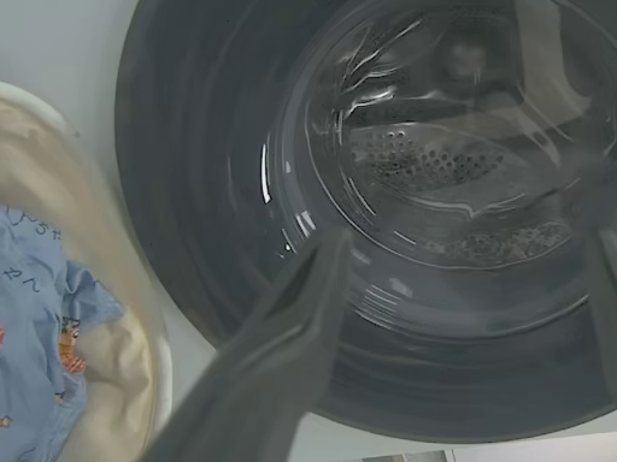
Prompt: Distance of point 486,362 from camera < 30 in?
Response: yes

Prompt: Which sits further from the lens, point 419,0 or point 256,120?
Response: point 256,120

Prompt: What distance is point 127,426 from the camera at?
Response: 20.9 in

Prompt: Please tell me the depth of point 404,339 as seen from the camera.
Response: 20.5 in

